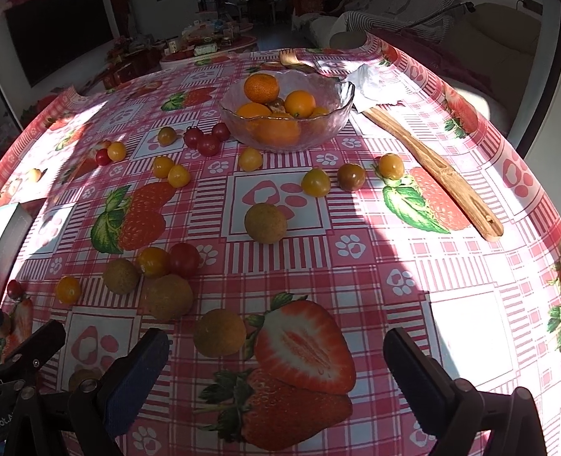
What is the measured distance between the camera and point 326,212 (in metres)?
0.183

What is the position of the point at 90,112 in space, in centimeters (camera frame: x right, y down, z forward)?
(-41.5, -27.4, 41.2)

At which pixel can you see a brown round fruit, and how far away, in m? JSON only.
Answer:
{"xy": [219, 333], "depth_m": 0.118}

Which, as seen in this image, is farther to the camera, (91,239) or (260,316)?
(91,239)

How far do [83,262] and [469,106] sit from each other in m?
0.421

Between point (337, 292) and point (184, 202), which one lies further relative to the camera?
point (184, 202)

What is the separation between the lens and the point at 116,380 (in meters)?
0.059

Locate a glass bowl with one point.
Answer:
(325, 117)

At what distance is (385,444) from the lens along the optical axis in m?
0.088

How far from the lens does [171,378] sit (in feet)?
0.379

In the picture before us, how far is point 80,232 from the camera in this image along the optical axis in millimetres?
189

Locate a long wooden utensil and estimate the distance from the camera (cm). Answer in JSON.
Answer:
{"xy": [433, 165], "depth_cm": 20.4}

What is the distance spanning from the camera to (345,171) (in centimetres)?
18.3

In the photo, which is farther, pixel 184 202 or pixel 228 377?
pixel 184 202

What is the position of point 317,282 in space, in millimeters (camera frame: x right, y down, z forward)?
(22, 33, 150)

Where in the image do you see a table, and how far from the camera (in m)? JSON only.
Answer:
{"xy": [364, 273], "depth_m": 0.152}

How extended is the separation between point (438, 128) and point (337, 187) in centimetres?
18.5

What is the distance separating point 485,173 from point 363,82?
0.174 m

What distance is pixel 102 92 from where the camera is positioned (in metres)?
0.499

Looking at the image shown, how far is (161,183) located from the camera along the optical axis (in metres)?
0.217
